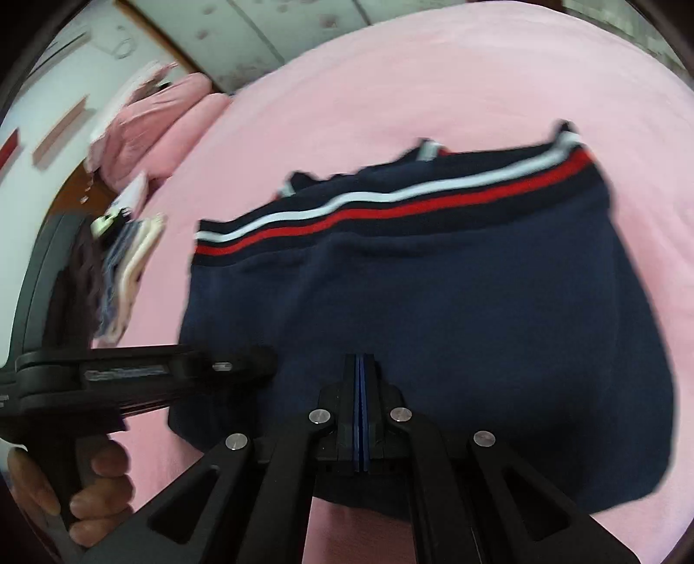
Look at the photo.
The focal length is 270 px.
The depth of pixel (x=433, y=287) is 4.7 in.
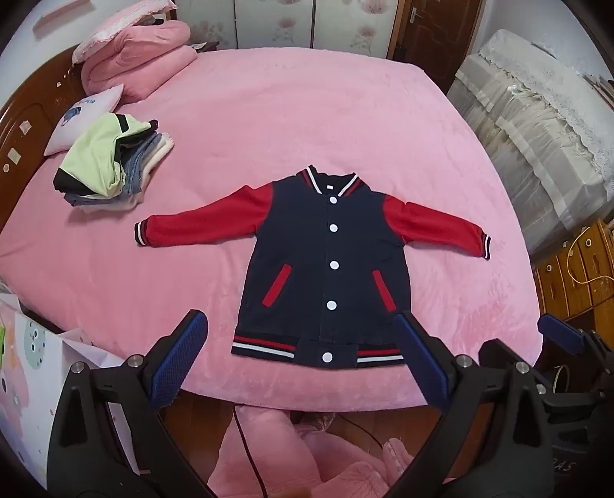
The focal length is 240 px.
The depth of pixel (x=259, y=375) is 14.8 in.
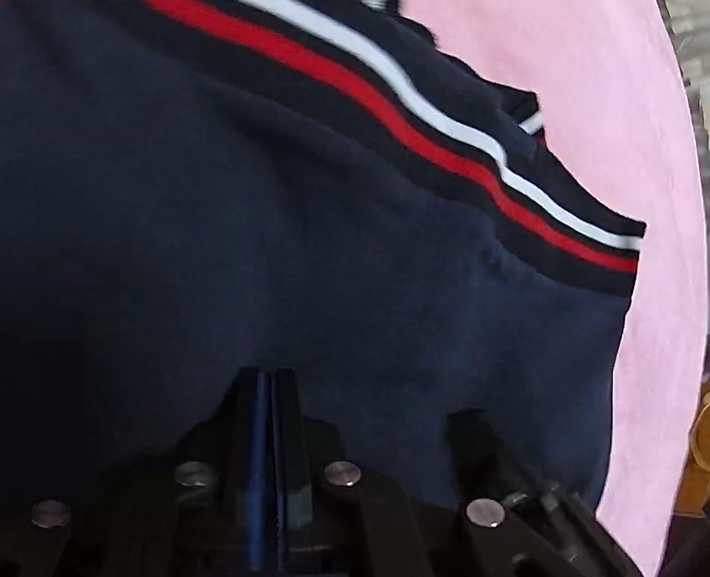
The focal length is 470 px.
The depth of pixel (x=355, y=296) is 6.0 in.
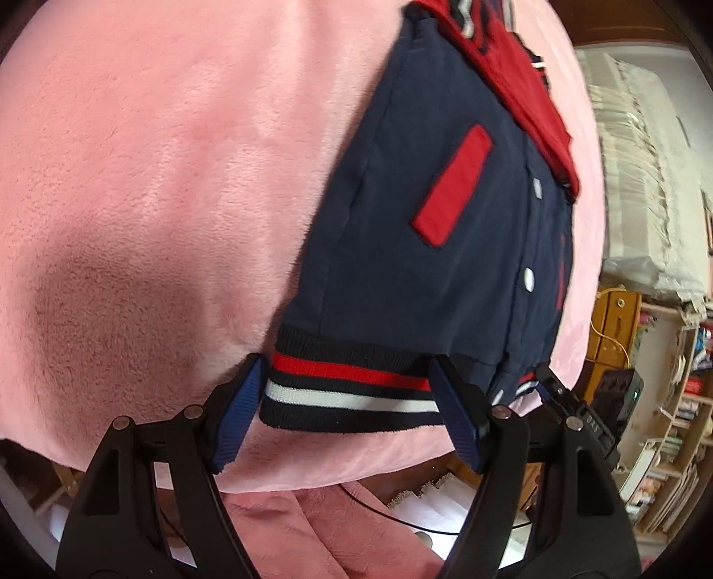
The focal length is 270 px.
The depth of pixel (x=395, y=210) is 4.7 in.
